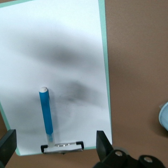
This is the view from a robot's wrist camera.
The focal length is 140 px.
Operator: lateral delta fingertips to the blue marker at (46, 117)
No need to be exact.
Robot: 3cm to the left
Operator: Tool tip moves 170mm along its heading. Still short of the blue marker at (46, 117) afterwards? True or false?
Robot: false
